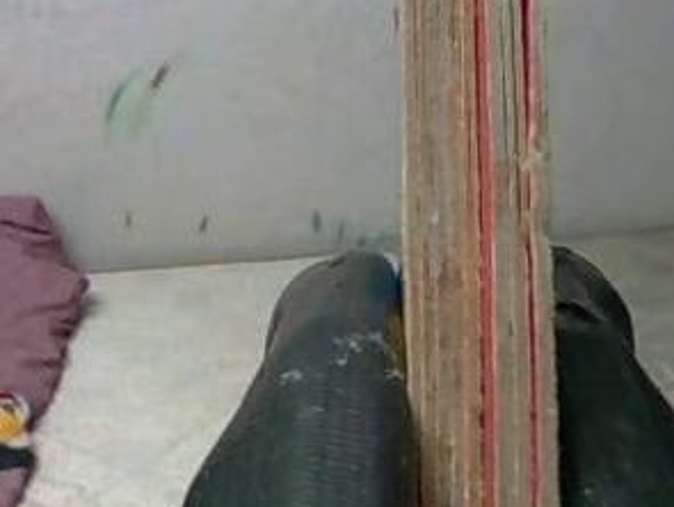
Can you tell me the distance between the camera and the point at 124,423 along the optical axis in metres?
1.03

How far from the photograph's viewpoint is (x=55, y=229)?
1.47 m

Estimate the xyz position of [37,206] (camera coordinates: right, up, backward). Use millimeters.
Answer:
(-447, 71, -1409)

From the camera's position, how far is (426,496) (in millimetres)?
67

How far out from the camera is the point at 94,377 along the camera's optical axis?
1128 millimetres

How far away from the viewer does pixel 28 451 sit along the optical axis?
3.147 ft

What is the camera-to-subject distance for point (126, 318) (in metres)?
1.30

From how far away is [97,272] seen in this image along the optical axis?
1488 mm

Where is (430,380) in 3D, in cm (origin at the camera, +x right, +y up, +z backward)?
(0.7, -0.9, -6.9)

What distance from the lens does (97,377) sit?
1128 mm

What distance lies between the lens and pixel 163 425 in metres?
1.02
